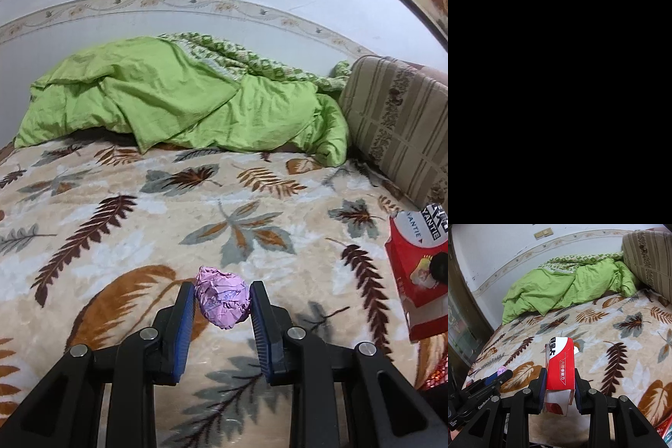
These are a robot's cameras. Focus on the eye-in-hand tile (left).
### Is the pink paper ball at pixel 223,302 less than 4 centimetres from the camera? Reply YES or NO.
NO

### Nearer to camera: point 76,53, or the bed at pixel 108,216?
Pretty sure it's the bed at pixel 108,216.

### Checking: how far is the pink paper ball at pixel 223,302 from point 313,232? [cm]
Around 29.9 centimetres.

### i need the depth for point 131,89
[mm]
Point 131,89 sits about 487 millimetres away.

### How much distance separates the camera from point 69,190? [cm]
The depth is 35.8 centimetres.

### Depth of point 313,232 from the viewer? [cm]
About 36.0 centimetres from the camera.

